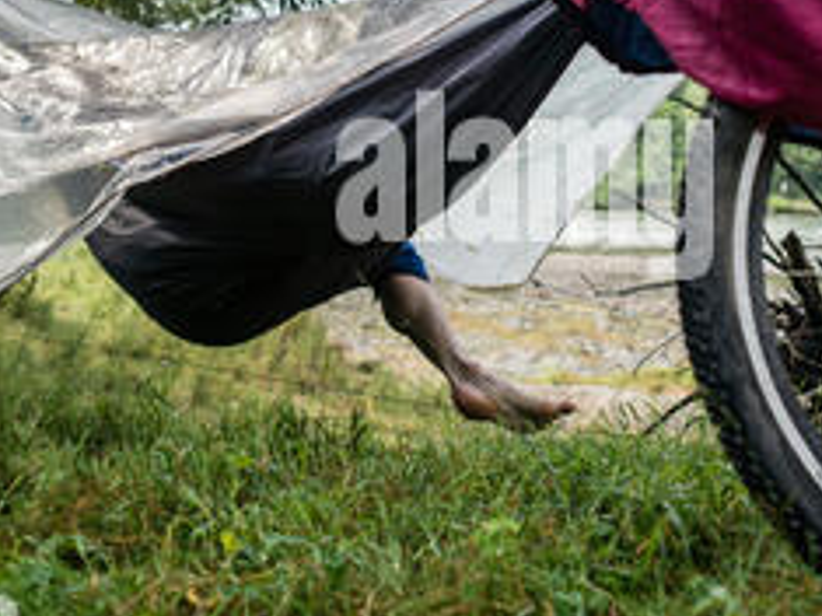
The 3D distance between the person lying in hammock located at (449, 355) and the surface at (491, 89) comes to 0.58 metres.
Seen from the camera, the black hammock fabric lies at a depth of 2.26 metres.
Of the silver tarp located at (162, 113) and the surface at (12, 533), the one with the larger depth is the silver tarp located at (162, 113).
